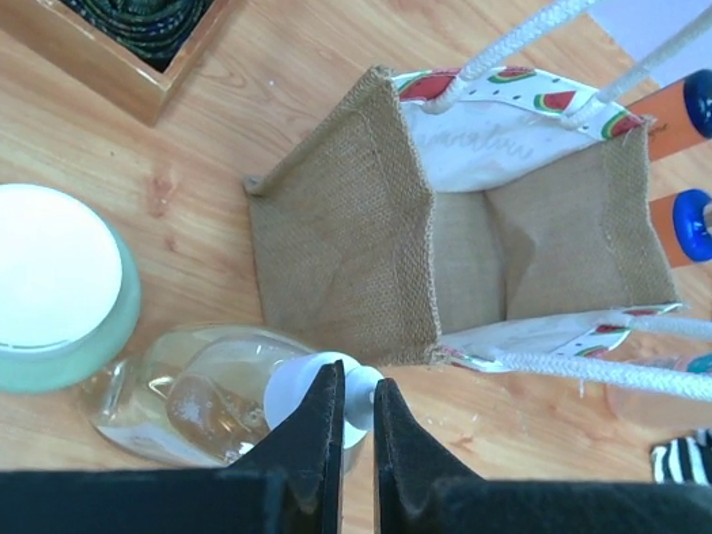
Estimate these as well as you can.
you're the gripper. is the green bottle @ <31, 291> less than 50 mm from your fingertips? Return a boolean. False
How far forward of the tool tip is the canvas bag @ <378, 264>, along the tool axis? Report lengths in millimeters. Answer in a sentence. Along where the gripper points, the separation between its tips and the canvas bag @ <378, 264> is 103 mm.
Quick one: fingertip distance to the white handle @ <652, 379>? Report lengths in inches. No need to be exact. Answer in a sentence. The white handle @ <652, 379> sits 5 in from the gripper's fingertips.
